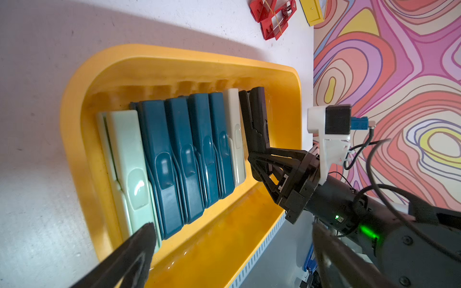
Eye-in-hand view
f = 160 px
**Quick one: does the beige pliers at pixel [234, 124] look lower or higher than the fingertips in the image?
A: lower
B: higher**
B

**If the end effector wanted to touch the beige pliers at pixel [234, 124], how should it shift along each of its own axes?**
Right 0.5 cm / up 0.4 cm / forward 15.4 cm

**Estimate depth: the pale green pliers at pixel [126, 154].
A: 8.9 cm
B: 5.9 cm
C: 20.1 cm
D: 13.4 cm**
D

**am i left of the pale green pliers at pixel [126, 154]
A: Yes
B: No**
B

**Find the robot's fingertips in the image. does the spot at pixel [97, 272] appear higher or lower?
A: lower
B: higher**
A

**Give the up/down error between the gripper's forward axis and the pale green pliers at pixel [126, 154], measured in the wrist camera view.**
Up 1.9 cm

